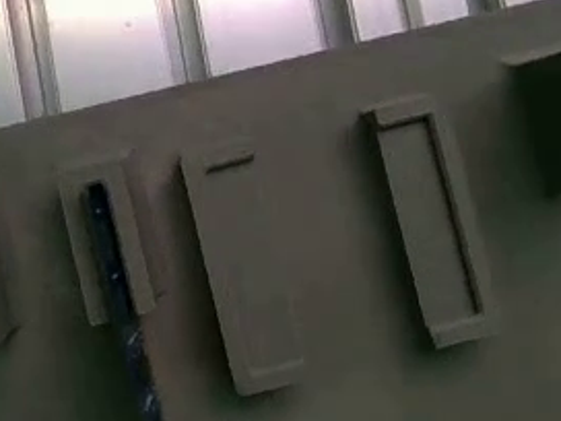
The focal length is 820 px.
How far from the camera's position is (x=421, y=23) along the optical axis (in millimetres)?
219

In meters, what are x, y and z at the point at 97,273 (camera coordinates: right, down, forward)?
(-0.040, 0.014, 0.179)

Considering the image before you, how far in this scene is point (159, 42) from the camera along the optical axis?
0.678 ft

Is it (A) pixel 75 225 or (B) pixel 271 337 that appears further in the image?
(B) pixel 271 337

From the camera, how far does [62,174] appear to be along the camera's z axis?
177mm

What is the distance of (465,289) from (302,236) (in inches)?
1.57

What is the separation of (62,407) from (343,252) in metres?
0.08

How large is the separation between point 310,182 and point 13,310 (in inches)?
3.17

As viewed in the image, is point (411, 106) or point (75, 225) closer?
point (75, 225)

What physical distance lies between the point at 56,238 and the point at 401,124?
88mm

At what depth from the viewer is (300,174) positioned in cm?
20.9

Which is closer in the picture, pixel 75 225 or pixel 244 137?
pixel 75 225

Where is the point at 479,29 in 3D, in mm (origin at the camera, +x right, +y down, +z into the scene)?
(50, -46, 216)

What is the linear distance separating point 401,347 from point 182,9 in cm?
10.2

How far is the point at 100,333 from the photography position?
20.3 centimetres

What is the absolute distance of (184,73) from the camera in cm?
20.9

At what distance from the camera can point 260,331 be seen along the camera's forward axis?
199 millimetres

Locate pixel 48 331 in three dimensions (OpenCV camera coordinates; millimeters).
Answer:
(-57, 30, 200)

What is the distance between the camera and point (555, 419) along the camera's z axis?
22.3cm

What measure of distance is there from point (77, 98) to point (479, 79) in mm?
102

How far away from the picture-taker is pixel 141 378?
19.1 cm
